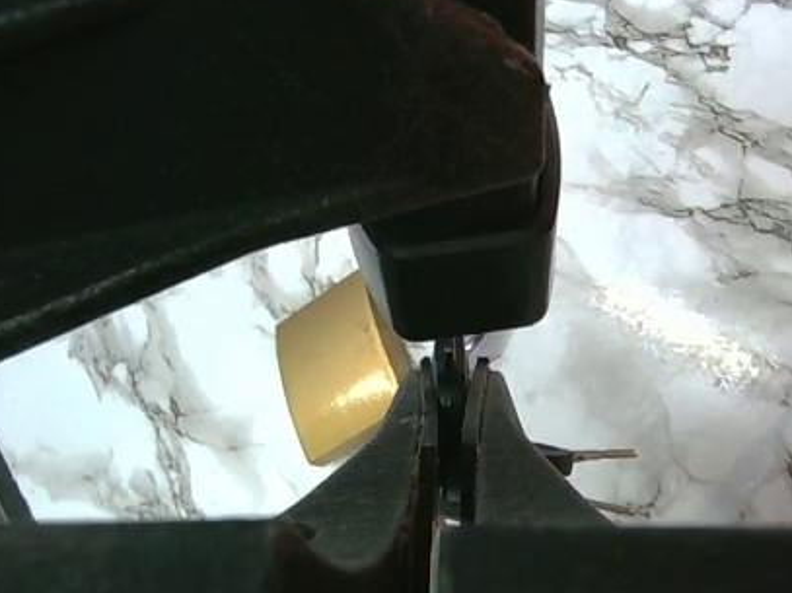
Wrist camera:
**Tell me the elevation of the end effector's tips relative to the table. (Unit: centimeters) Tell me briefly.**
The tool tip's height over the table is 11.8cm.

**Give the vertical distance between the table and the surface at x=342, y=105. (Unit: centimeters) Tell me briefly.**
Measured up from the table, the surface at x=342, y=105 is at 20.3cm.

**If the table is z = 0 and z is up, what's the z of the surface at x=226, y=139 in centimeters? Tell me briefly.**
The surface at x=226, y=139 is 20.7cm above the table.

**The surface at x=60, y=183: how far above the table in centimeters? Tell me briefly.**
Relative to the table, the height of the surface at x=60, y=183 is 21.4cm.

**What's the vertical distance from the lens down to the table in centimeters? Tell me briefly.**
The lens's height over the table is 24.3cm.

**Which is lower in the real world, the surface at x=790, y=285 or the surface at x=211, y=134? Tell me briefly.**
The one that's lower is the surface at x=790, y=285.

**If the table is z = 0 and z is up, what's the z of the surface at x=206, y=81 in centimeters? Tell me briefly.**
Relative to the table, the height of the surface at x=206, y=81 is 21.2cm.

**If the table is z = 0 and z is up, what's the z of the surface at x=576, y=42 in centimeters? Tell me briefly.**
Relative to the table, the height of the surface at x=576, y=42 is 0.0cm.

